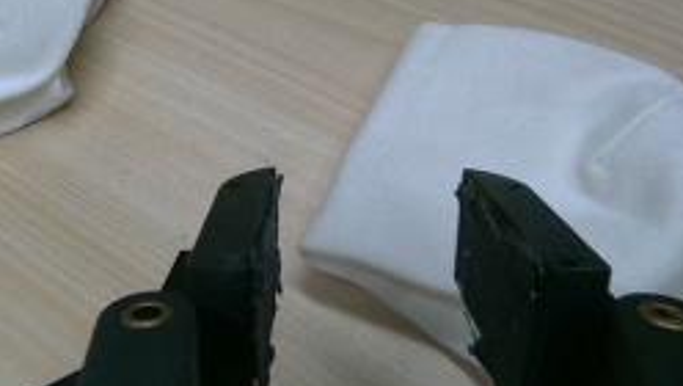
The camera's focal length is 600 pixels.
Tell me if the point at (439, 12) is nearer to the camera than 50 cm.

yes

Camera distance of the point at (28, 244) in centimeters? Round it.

15

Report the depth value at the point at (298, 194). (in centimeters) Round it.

16

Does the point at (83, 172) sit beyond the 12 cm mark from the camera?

yes

